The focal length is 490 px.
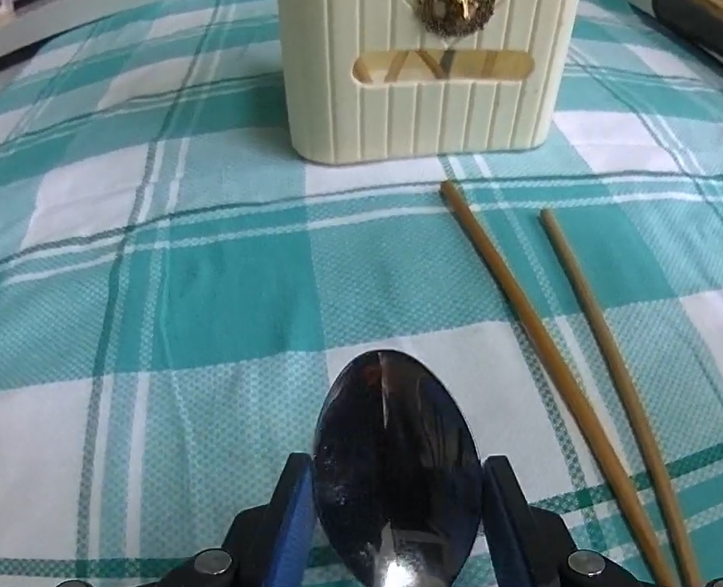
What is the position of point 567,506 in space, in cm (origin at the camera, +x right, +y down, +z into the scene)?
(6.7, 6.9, 14.0)

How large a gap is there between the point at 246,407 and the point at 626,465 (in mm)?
138

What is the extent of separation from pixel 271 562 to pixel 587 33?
1.883 feet

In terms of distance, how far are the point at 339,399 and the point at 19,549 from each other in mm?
139

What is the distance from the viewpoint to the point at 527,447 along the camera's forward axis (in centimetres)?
15.5

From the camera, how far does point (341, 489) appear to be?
0.350 feet

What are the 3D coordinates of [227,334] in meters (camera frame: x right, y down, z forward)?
(-0.054, 0.016, 0.193)

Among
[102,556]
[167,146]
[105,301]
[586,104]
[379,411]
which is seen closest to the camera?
[379,411]

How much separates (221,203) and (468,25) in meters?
0.153

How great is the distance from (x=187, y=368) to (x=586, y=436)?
0.501ft

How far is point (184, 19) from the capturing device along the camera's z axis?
19.33 inches

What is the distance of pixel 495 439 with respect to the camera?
6.24 inches

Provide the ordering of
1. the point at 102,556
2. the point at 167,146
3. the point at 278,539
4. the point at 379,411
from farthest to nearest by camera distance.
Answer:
the point at 167,146
the point at 102,556
the point at 379,411
the point at 278,539

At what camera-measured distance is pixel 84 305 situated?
20.6 cm

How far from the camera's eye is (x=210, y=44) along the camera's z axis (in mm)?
421

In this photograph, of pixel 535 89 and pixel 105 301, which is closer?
pixel 105 301

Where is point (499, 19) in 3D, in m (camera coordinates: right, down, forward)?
(0.065, -0.138, 0.212)

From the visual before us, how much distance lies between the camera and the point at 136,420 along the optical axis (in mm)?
167

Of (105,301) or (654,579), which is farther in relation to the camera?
(105,301)

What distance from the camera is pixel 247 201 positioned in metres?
0.250

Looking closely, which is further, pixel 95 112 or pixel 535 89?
pixel 95 112

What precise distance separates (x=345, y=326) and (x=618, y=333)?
115 millimetres

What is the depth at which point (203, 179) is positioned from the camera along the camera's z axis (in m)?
0.265
